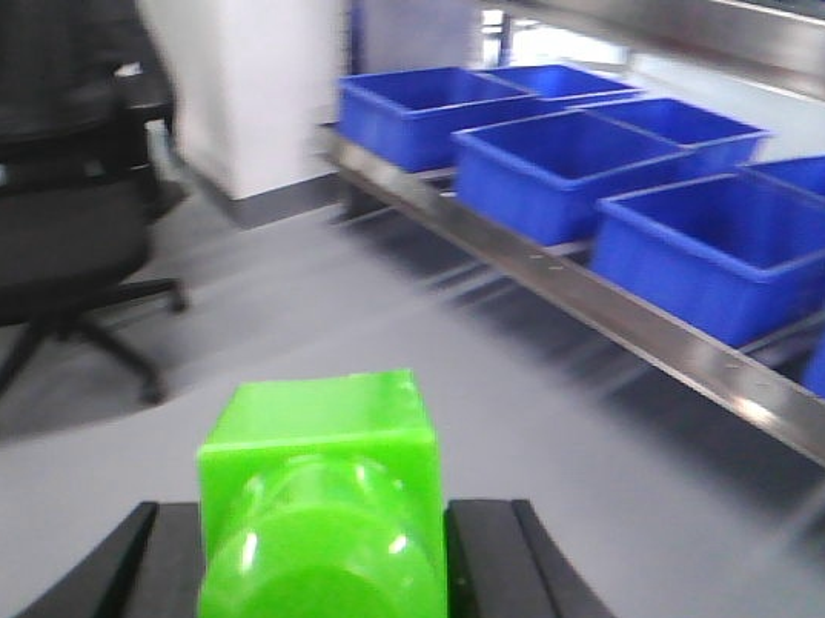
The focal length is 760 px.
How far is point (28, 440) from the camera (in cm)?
166.1
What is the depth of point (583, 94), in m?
2.243
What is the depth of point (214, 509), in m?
0.096
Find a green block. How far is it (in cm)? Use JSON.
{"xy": [324, 600], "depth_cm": 8.2}
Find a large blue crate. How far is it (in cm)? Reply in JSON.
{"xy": [750, 277], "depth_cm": 125.2}
